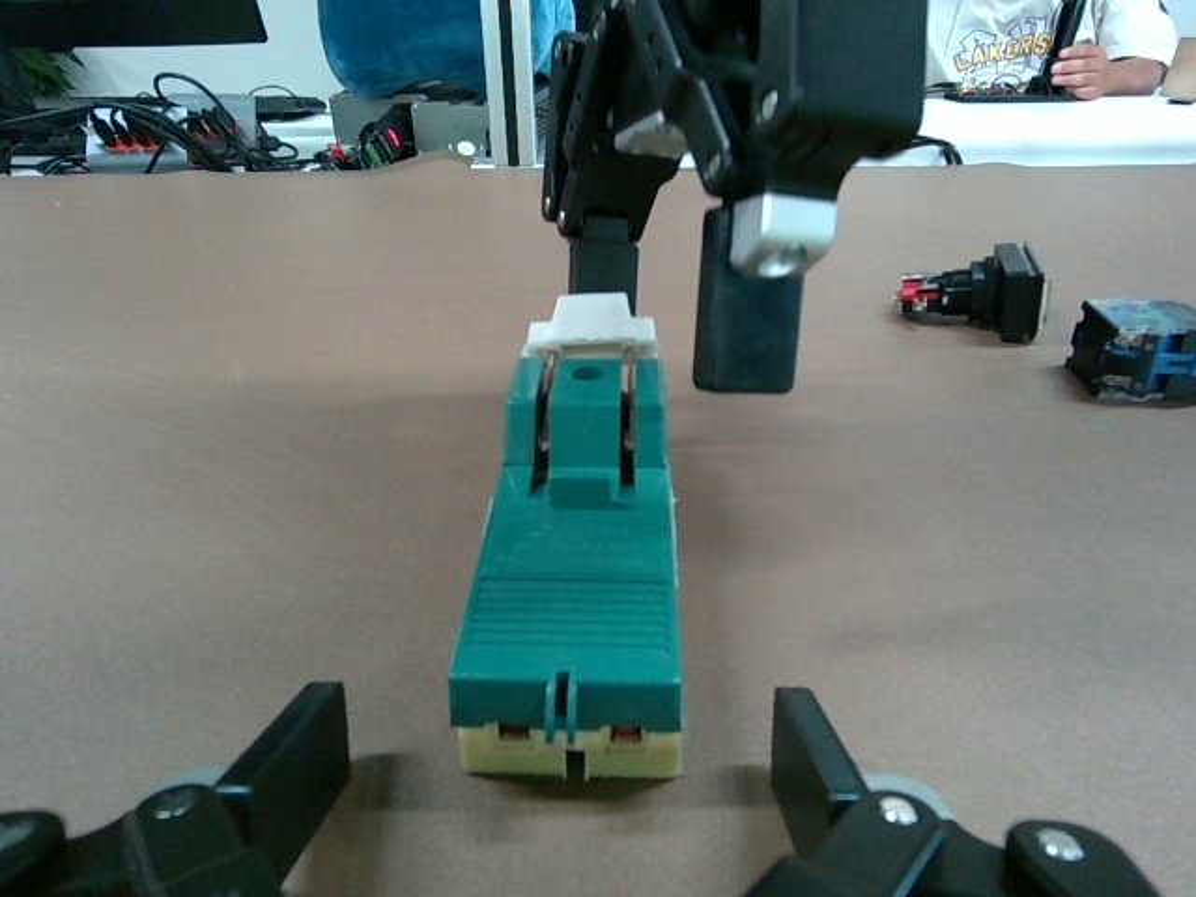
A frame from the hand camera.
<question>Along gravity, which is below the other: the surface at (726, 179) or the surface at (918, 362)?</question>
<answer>surface at (918, 362)</answer>
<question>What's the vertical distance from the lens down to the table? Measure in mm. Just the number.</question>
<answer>132</answer>
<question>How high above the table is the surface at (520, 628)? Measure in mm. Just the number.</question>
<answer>29</answer>
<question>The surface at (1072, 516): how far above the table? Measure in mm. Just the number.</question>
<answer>0</answer>
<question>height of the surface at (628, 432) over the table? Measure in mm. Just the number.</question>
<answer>37</answer>
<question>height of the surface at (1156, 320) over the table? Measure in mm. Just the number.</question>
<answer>28</answer>
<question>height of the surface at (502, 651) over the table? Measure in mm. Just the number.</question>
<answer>28</answer>
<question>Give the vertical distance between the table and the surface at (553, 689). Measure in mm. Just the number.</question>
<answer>28</answer>
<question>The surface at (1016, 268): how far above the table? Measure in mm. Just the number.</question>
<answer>30</answer>
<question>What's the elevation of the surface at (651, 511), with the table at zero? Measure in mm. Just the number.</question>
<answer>30</answer>
